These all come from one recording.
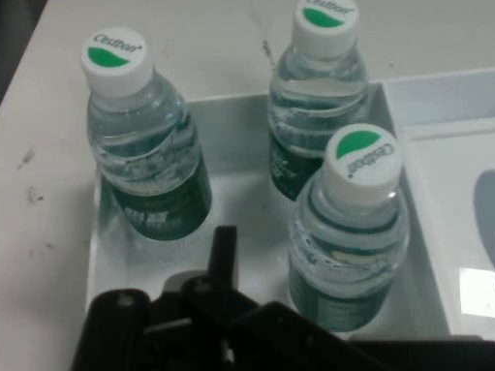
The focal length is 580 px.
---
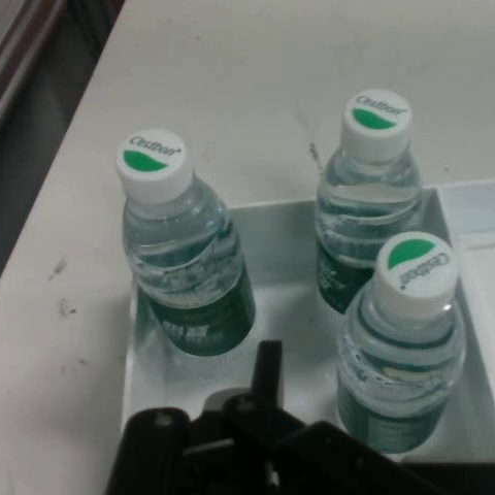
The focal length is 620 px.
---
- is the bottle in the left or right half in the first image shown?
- Right
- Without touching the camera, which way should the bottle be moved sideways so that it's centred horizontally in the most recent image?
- Left
